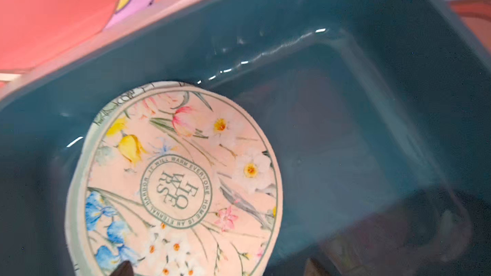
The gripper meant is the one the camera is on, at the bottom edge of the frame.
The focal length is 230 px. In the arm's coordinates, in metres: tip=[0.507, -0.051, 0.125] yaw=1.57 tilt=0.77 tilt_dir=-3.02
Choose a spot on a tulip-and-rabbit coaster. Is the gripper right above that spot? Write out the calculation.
Tulip-and-rabbit coaster: at (174, 203)
Where the gripper would land: (237, 247)
Error right in the picture ~ -0.052 m
Error up in the picture ~ 0.032 m
Picture right, in the arm's axes = (cos(yaw), sin(yaw)) = (cos(1.57), sin(1.57)) = (0.001, 1.000)
Picture up, in the arm's axes = (-sin(yaw), cos(yaw)) = (-1.000, 0.001)
Move = error right * picture right + error up * picture up = -0.052 * (0.001, 1.000) + 0.032 * (-1.000, 0.001) = (-0.032, -0.052) m
New position = tip + move = (0.507, -0.051) + (-0.032, -0.052) = (0.475, -0.103) m
Distance to move = sqrt((-0.032)**2 + (-0.052)**2) = 0.061 m
Lined up (within 0.02 m)? 0.061 >= 0.02, so no
